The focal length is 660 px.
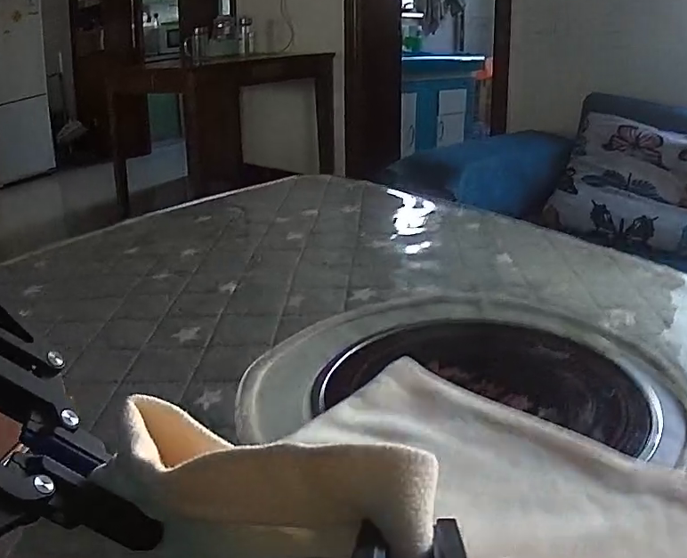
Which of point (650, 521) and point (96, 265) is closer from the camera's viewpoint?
point (650, 521)

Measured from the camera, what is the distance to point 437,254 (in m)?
0.693

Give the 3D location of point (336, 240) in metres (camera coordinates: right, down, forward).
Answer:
(-0.008, -0.043, 0.748)

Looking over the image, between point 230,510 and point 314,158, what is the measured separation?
3.115 metres

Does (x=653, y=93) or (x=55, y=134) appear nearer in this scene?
(x=653, y=93)

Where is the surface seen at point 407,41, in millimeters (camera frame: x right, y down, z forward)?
(360, -1462, 3860)

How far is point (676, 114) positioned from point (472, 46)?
2530 millimetres

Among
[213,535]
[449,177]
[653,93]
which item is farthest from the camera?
[653,93]

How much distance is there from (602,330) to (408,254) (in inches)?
9.43

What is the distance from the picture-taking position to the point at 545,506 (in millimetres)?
325

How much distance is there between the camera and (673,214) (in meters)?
1.672

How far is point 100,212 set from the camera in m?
3.502

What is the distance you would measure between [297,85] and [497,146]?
148.5 centimetres

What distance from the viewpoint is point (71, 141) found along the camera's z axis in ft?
15.117

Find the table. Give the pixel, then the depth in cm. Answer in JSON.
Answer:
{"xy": [193, 283], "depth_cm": 64.3}

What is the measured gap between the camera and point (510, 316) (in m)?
0.554

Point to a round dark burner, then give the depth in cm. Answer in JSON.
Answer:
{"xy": [549, 372], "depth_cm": 46.9}

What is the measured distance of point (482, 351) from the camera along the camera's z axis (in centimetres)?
50.4

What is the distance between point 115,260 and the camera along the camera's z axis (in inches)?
28.34
